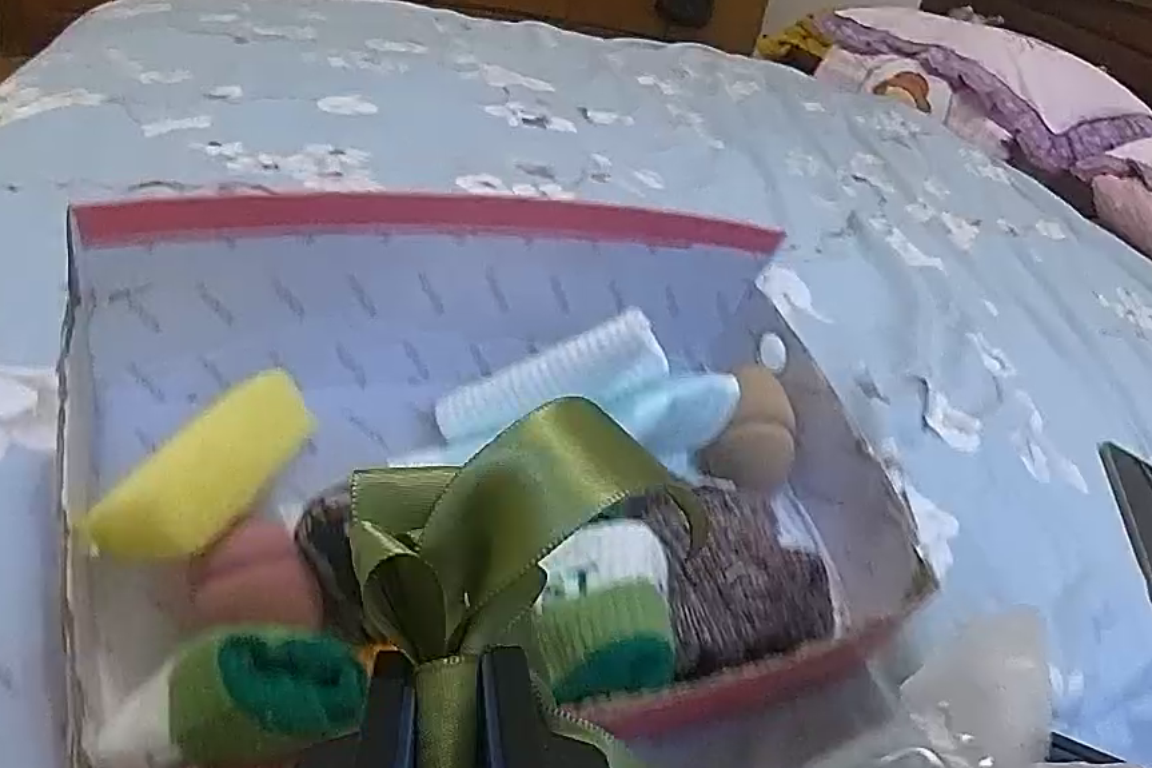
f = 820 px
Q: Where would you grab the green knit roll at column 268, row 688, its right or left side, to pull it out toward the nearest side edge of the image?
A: Left
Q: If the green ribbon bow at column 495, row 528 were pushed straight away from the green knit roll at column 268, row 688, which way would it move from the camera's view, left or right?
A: Right
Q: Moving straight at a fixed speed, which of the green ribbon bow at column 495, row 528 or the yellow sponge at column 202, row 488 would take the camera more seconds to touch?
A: The yellow sponge
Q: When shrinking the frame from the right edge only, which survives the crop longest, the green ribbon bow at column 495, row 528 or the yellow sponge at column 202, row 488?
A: The yellow sponge
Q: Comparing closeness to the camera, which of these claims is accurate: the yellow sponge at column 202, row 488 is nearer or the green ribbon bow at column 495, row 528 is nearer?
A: The green ribbon bow is nearer
